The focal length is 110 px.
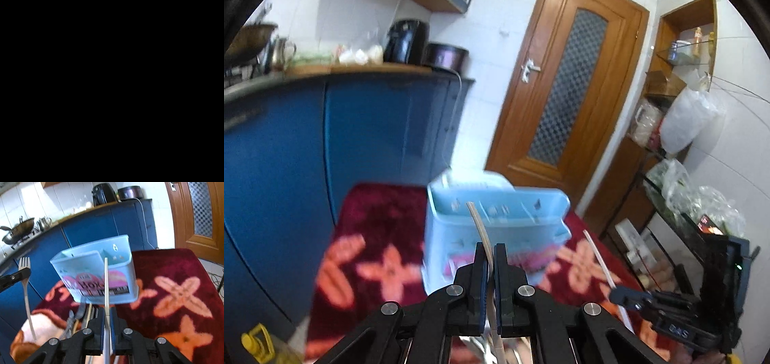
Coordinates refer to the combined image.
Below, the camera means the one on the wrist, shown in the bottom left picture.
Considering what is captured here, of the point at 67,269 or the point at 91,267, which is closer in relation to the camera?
the point at 91,267

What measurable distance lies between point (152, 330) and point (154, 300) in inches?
3.06

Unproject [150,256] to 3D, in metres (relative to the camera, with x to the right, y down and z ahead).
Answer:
(0.145, -0.063, 0.401)

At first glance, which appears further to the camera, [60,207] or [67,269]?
[60,207]

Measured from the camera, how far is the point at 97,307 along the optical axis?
0.266 meters

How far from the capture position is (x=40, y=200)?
811mm

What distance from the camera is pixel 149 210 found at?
1246 millimetres

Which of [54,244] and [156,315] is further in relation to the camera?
[54,244]

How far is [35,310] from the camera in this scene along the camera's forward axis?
30.7cm

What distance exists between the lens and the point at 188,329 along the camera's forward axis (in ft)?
0.477

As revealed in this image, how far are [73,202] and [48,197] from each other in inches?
12.48

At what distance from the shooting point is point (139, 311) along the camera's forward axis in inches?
8.77

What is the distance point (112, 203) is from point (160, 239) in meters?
0.974

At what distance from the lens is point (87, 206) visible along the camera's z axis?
950 mm

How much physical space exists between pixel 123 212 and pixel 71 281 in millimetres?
972

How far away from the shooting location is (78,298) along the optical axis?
301mm

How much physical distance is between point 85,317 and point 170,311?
0.633 feet

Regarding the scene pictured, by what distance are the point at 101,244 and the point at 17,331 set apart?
3.038 ft

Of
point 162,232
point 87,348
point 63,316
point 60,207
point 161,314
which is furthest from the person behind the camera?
point 162,232

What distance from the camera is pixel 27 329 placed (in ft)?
0.784

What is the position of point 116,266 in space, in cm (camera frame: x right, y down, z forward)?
(0.8, -1.3, 20.6)

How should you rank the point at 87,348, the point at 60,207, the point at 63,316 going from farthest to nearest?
the point at 60,207 → the point at 63,316 → the point at 87,348

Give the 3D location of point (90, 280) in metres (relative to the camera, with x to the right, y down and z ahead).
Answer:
(-0.046, 0.017, 0.235)
